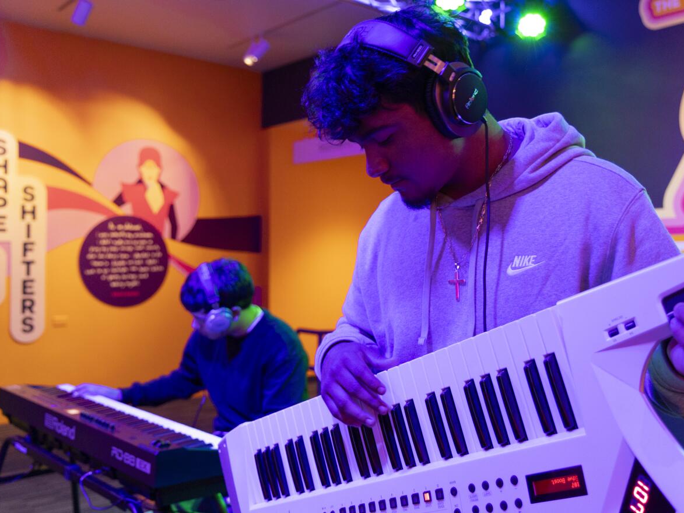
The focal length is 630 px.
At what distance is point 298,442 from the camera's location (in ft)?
3.92

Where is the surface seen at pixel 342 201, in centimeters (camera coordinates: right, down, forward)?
(0, -60, 689)

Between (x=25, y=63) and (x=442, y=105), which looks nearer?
(x=442, y=105)

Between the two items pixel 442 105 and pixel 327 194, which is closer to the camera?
pixel 442 105

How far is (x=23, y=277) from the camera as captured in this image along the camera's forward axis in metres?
5.48

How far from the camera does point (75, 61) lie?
5.82 meters

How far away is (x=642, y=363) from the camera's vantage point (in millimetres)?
735

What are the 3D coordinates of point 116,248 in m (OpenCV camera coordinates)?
(-2.14, -0.07, 6.03)

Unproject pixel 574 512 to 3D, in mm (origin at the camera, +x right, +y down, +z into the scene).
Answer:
(291, 321, 793)

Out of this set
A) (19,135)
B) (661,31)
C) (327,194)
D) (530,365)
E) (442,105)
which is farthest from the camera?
(327,194)

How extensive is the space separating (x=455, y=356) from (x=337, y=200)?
6019 millimetres

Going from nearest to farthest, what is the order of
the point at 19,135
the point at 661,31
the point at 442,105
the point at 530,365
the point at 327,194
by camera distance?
the point at 530,365 < the point at 442,105 < the point at 661,31 < the point at 19,135 < the point at 327,194

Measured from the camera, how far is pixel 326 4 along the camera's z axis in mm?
5169

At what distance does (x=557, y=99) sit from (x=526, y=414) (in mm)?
3733

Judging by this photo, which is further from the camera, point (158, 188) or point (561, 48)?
point (158, 188)

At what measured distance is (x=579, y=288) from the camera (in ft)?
3.27

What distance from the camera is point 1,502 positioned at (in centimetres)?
378

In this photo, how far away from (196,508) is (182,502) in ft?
0.67

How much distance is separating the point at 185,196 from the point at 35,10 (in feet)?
6.97

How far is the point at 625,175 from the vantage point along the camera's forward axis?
1.03m

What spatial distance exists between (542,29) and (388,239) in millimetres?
3449

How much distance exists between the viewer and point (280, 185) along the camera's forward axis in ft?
23.2

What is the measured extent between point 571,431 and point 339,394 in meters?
0.40
